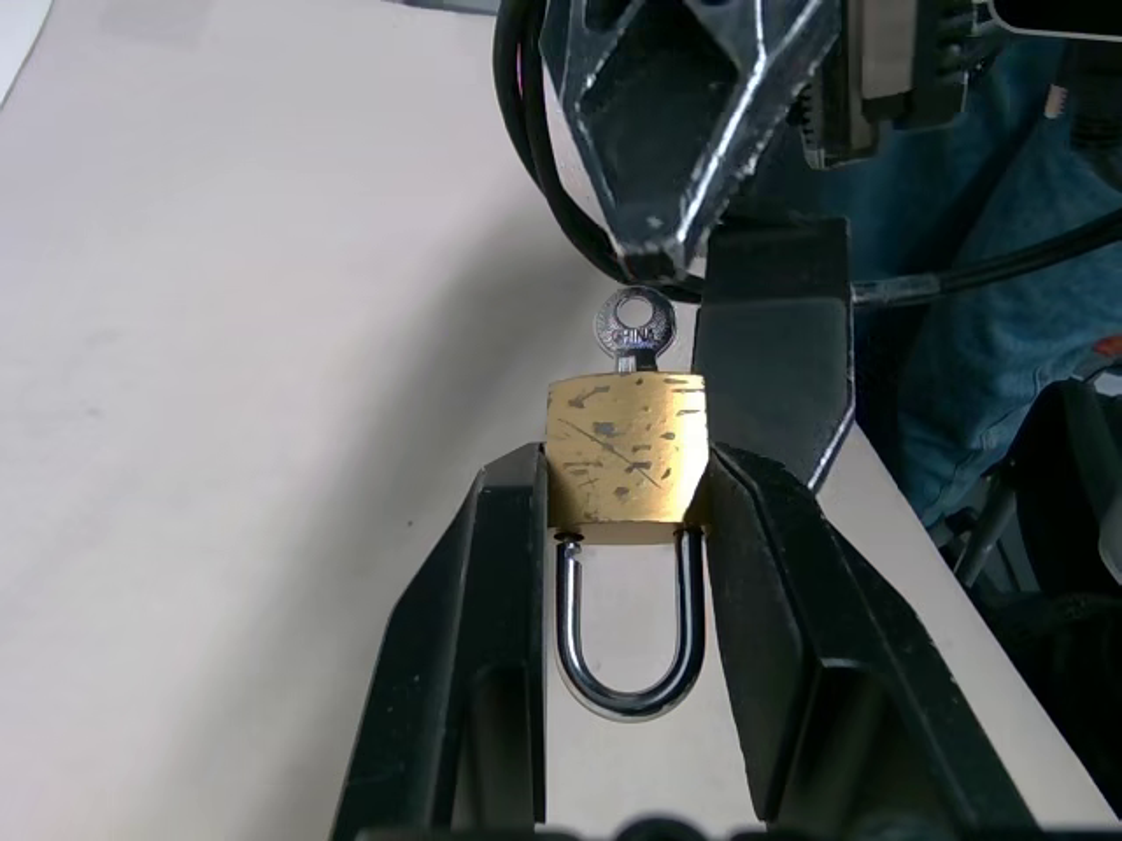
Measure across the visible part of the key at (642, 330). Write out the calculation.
True size ≈ 1.2 cm
Edge pixels: (595, 330), (675, 330)
Size in the image = 675 - 595 = 80 px
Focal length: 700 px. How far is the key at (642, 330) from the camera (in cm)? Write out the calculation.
Depth = focal length × true size / size in the image = 700 × 1.2 / 80 = 10.5 cm
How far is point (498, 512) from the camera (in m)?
0.076
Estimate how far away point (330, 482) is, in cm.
20.9
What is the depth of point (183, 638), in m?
0.173
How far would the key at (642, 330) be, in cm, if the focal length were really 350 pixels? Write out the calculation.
Depth = focal length × true size / size in the image = 350 × 1.2 / 80 = 5.2 cm
